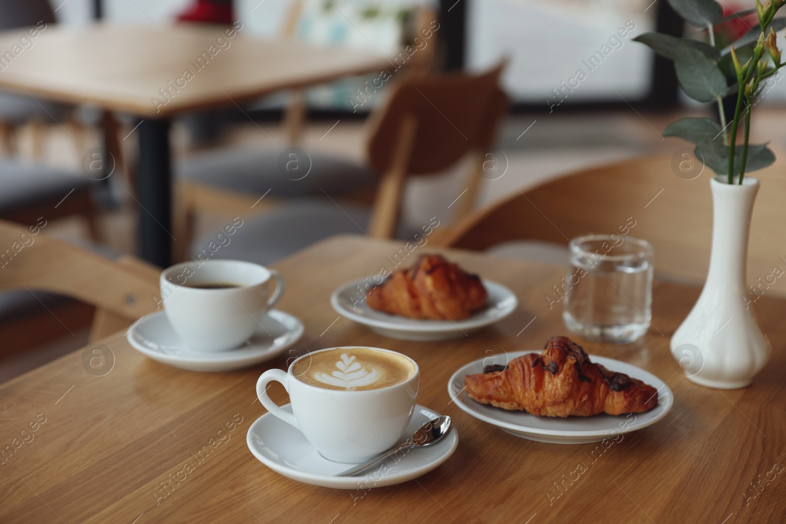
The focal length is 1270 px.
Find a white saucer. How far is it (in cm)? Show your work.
Pixel: (556, 424)
Edges: (450, 397), (666, 412)
Apparent size = √((666 - 450)² + (412 - 397)²) = 217 px
Actual size ≈ 16.4 cm
Distance = focal length × actual size / apparent size = 1270 × 16.4 / 217 = 96.0 cm
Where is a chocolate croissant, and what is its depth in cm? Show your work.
Pixel: (560, 385)
Edges: (463, 378), (657, 391)
Apparent size = √((657 - 463)² + (391 - 378)²) = 194 px
Actual size ≈ 14.7 cm
Distance = focal length × actual size / apparent size = 1270 × 14.7 / 194 = 96.2 cm
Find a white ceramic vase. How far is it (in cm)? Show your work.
Pixel: (722, 300)
Edges: (716, 386), (737, 179)
Apparent size = √((737 - 716)² + (386 - 179)²) = 208 px
Actual size ≈ 17.5 cm
Distance = focal length × actual size / apparent size = 1270 × 17.5 / 208 = 106.9 cm
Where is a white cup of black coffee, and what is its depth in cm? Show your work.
Pixel: (218, 301)
Edges: (163, 309), (283, 291)
Apparent size = √((283 - 163)² + (309 - 291)²) = 121 px
Actual size ≈ 10.4 cm
Distance = focal length × actual size / apparent size = 1270 × 10.4 / 121 = 109.2 cm
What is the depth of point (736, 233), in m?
1.050
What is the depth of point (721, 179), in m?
1.051
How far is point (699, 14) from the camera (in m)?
1.049
